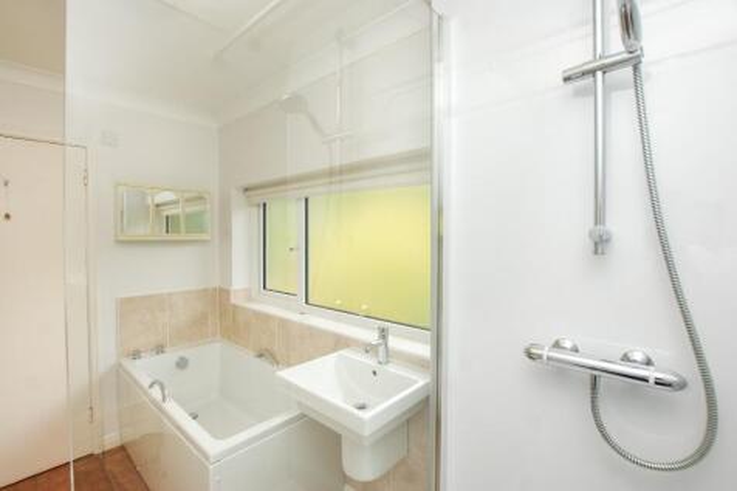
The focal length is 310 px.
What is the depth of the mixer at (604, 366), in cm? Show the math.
Edges: (525, 346), (686, 380)
Real span ≈ 41.8 cm
Apparent span = √((686 - 525)² + (380 - 346)²) = 165 px
Distance from the camera = focal length · real span / apparent span = 310 · 41.8 / 165 = 78.5 cm
